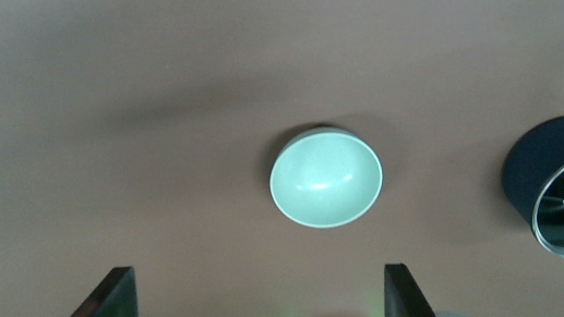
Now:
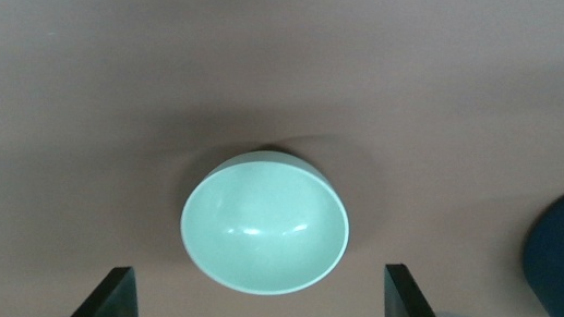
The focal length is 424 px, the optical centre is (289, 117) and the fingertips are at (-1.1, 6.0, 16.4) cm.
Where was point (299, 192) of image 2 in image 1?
[345, 153]
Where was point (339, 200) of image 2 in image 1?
[374, 154]
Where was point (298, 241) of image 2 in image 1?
[346, 187]
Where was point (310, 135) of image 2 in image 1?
[346, 114]
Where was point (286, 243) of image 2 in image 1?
[338, 190]
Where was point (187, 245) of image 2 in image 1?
[274, 198]
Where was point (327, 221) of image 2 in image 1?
[365, 171]
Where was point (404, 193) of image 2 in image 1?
[415, 145]
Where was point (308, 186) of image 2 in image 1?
[350, 148]
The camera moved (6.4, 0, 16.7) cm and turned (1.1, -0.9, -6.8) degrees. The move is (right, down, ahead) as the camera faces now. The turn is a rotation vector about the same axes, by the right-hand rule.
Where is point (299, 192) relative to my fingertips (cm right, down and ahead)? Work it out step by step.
Same point in image 1: (345, 153)
Lens distortion: small
Without the rotation = (345, 153) rotated by (-1.1, 0.9, 6.8) degrees = (347, 168)
Disparity in x = 347 − 299 = 48 px
Pixels from centre = 347 − 289 = 58 px
Depth = (focal length × move right − pixels from centre × move ahead) / disparity = (424 × 6.4 − 58 × 16.7) / 48 = (2713.6 − 968.6) / 48 = 1745 / 48 = 36.4 cm
Right of the camera = (x − centre x) × depth / focal length = (299 − 289) × 36.4 / 424 = 0.9 cm
Down from the camera = (y − centre y) × depth / focal length = (192 − 117) × 36.4 / 424 = 6.4 cm
Offset = (right, down, depth) − fingertips = (0.9, 6.4, 36.4) − (-1.1, 6.0, 16.4) = (2.0, 0.4, 20.0) cm
Would the fingertips close on that exact spot? no
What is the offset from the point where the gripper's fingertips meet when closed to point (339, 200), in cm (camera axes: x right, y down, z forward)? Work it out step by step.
Same point in image 1: (374, 154)
Lens distortion: small
Without the rotation = (374, 154) rotated by (-1.1, 0.9, 6.8) degrees = (376, 173)
Disparity in x = 376 − 339 = 37 px
Pixels from centre = 376 − 289 = 87 px
Depth = (focal length × move right − pixels from centre × move ahead) / disparity = (424 × 6.4 − 87 × 16.7) / 37 = (2713.6 − 1452.9) / 37 = 1260.7 / 37 = 34.1 cm
Right of the camera = (x − centre x) × depth / focal length = (339 − 289) × 34.1 / 424 = 4.0 cm
Down from the camera = (y − centre y) × depth / focal length = (200 − 117) × 34.1 / 424 = 6.7 cm
Offset = (right, down, depth) − fingertips = (4.0, 6.7, 34.1) − (-1.1, 6.0, 16.4) = (5.1, 0.7, 17.7) cm
Would the fingertips close on that exact spot? no
